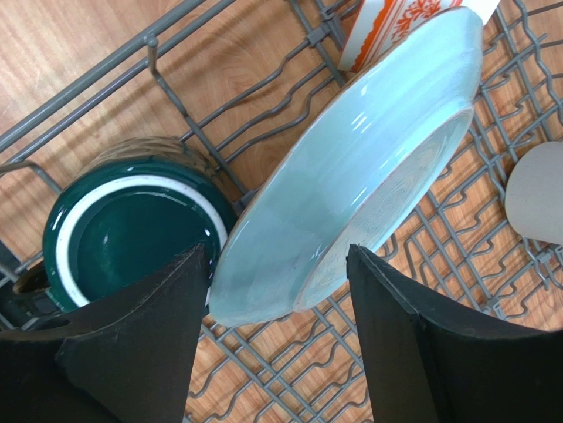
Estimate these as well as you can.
1. If a tool sits on the right side of the dark teal mug in the camera's view and pushes it sideways, will the dark teal mug move away from the gripper?
yes
2. Would shifting the gripper slightly leftward, as seen by the camera, bring it nearer to the dark teal mug?
yes
